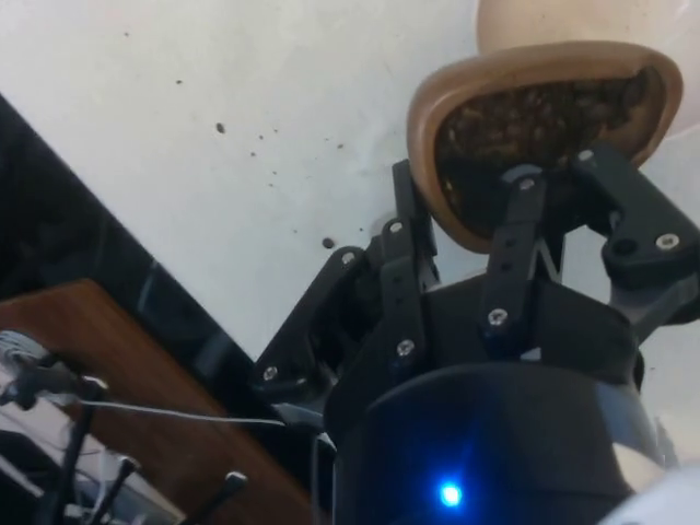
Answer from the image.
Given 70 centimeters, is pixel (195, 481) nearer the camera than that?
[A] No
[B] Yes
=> A
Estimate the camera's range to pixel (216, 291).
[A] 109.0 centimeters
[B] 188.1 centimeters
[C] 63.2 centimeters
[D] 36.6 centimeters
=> C
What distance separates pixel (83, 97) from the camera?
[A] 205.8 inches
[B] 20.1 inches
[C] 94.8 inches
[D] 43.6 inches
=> B
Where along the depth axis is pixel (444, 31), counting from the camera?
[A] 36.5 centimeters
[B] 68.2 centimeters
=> A
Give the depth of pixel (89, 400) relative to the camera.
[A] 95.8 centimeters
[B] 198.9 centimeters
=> A
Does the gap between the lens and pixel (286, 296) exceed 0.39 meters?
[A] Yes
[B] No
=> A
